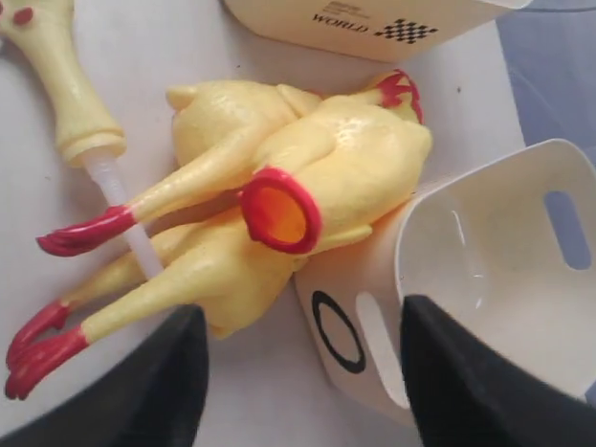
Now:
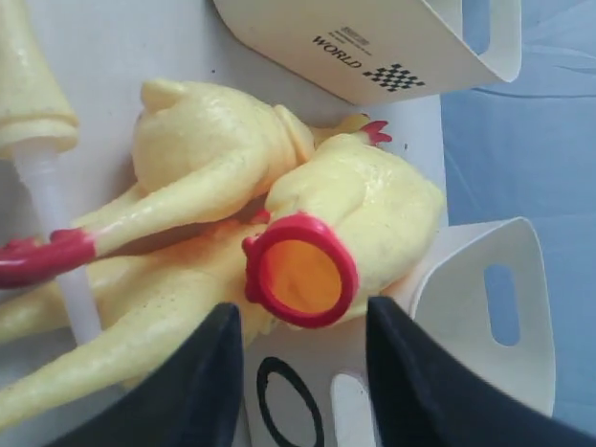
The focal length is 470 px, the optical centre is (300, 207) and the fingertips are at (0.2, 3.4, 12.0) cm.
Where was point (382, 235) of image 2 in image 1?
[348, 174]
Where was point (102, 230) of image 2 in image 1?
[137, 203]
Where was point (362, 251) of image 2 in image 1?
[323, 188]
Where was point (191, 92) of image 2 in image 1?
[199, 91]
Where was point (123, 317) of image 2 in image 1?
[171, 263]
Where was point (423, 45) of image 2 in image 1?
out of view
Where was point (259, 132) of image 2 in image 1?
[257, 111]
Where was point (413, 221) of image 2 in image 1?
[383, 158]
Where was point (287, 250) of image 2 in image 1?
[268, 197]
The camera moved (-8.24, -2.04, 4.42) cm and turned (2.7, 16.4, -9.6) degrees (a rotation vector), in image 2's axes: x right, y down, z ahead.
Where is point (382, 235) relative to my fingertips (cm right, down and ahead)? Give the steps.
In image 1: (348, 174)
Lens distortion: small
Without the rotation = (348, 174) rotated by (-2.7, -16.4, 9.6) degrees = (216, 193)
Disparity in x = 216 - 382 = -166 px
Pixels from centre = 216 - 300 = -84 px
Depth = (focal length * move right - pixels from centre * move ahead) / disparity = (470 * (-8.24) - (-84) * 4.42) / (-166) = (-3872.8 - (-371.28)) / (-166) = -3501.52 / (-166) = 21.1 cm
Right of the camera = (x - centre x) * depth / focal length = (382 - 300) * 21.1 / 470 = 3.7 cm
Down from the camera = (y - centre y) * depth / focal length = (235 - 207) * 21.1 / 470 = 1.3 cm
Offset = (right, down, depth) - fingertips = (3.7, 1.3, 21.1) - (0.2, 3.4, 12.0) = (3.5, -2.1, 9.1) cm
Would closing now pinch that exact spot? no
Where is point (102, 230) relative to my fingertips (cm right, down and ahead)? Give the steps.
In image 1: (137, 203)
Lens distortion: small
Without the rotation = (137, 203) rotated by (-2.7, -16.4, 9.6) degrees = (-33, 182)
Disparity in x = -33 - 102 = -135 px
Pixels from centre = -33 - 300 = -333 px
Depth = (focal length * move right - pixels from centre * move ahead) / disparity = (470 * (-8.24) - (-333) * 4.42) / (-135) = (-3872.8 - (-1471.86)) / (-135) = -2400.94 / (-135) = 17.8 cm
Right of the camera = (x - centre x) * depth / focal length = (102 - 300) * 17.8 / 470 = -7.5 cm
Down from the camera = (y - centre y) * depth / focal length = (230 - 207) * 17.8 / 470 = 0.9 cm
Offset = (right, down, depth) - fingertips = (-7.5, 0.9, 17.8) - (0.2, 3.4, 12.0) = (-7.7, -2.5, 5.8) cm
Would closing now pinch that exact spot? no
